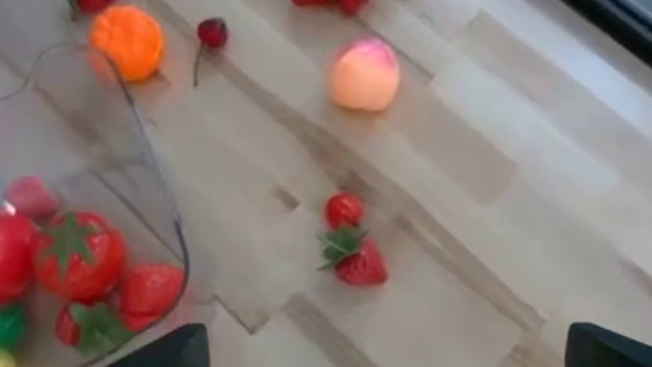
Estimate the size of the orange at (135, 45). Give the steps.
Real span ~ 5.3 cm
Endpoints: (104, 12), (157, 69)
Apparent span = sqrt((157 - 104)**2 + (69 - 12)**2) = 78 px
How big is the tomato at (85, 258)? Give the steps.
Real span ~ 5.3 cm
Endpoints: (38, 235), (120, 276)
Apparent span = sqrt((120 - 38)**2 + (276 - 235)**2) = 92 px
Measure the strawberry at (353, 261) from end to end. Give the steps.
Real span ~ 3.7 cm
Endpoints: (353, 227), (353, 284)
Apparent span = 284 - 227 = 57 px
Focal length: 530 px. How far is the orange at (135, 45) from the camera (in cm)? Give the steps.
Distance from the camera = focal length * real span / apparent span = 530 * 5.3 / 78 = 36.0 cm
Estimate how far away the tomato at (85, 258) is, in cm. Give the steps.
Distance from the camera = focal length * real span / apparent span = 530 * 5.3 / 92 = 30.5 cm
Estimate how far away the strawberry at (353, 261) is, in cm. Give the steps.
Distance from the camera = focal length * real span / apparent span = 530 * 3.7 / 57 = 34.4 cm
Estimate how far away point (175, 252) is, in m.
0.36
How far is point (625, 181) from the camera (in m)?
0.39
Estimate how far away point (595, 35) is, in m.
0.42
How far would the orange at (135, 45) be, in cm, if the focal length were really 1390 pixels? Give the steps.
Distance from the camera = focal length * real span / apparent span = 1390 * 5.3 / 78 = 94.4 cm
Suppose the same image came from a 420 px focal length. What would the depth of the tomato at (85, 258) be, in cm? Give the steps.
Distance from the camera = focal length * real span / apparent span = 420 * 5.3 / 92 = 24.2 cm
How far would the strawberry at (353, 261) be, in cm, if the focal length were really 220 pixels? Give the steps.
Distance from the camera = focal length * real span / apparent span = 220 * 3.7 / 57 = 14.3 cm
